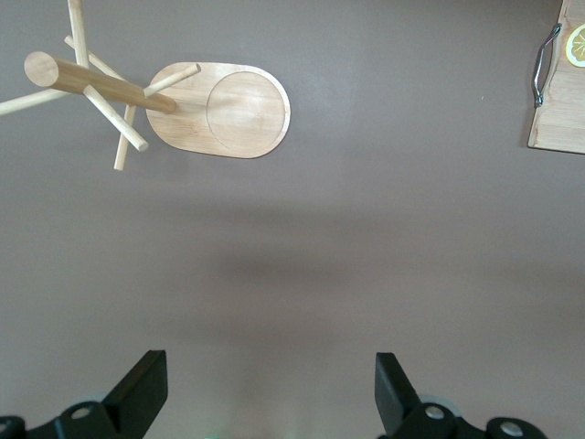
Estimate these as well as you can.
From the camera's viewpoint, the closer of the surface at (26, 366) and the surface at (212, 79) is the surface at (212, 79).
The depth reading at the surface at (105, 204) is 57.6 centimeters.
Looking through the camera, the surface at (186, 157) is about 56.0 centimeters away.
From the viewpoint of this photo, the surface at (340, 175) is 56.9 centimeters away.
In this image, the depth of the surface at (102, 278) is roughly 60.6 centimeters.
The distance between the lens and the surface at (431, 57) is 52.9 centimeters.
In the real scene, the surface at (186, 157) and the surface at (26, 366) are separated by 49.1 centimeters, point to point.
